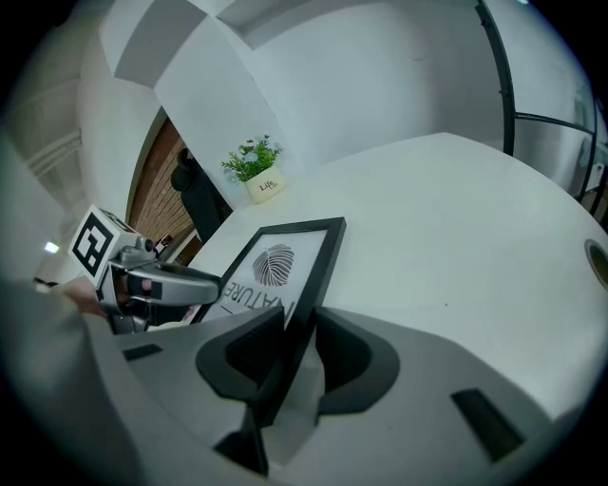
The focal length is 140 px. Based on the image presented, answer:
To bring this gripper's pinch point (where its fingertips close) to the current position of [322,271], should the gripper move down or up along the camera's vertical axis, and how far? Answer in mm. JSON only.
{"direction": "up", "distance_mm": 24}

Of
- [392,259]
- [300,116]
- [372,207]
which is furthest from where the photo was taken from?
[300,116]

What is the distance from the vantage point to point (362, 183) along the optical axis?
0.782ft

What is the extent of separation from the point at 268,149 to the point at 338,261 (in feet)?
1.20

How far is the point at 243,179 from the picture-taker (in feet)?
1.17

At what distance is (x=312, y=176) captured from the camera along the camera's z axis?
0.41 metres

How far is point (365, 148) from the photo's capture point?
0.52m

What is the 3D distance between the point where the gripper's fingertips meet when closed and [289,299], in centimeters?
2.8

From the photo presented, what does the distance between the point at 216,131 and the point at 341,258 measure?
0.61 metres

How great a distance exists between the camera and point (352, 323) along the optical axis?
77mm

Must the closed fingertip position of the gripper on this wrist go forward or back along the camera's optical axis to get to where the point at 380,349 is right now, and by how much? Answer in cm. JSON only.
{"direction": "back", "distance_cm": 5.7}

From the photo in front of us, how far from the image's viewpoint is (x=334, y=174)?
1.101 ft

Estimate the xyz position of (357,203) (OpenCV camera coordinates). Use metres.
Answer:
(0.079, -0.052, 0.199)

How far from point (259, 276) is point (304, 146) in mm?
578

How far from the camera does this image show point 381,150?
341mm

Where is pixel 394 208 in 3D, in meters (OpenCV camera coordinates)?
(0.113, -0.038, 0.158)

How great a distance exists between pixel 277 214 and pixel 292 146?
296mm

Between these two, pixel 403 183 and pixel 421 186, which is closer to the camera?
pixel 421 186

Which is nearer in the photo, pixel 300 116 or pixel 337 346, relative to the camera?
pixel 337 346

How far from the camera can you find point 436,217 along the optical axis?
0.392 ft

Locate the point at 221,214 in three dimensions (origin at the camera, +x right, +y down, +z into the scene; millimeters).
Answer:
(-404, -123, 650)

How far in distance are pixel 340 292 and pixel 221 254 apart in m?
0.26

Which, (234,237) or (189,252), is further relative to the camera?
(189,252)

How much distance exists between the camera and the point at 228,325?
69mm

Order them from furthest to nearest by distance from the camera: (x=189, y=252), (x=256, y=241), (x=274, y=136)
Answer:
(x=189, y=252) → (x=274, y=136) → (x=256, y=241)

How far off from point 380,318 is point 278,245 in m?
0.15

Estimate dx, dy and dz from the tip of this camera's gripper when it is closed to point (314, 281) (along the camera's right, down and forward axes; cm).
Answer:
(1.7, -1.6, 1.6)
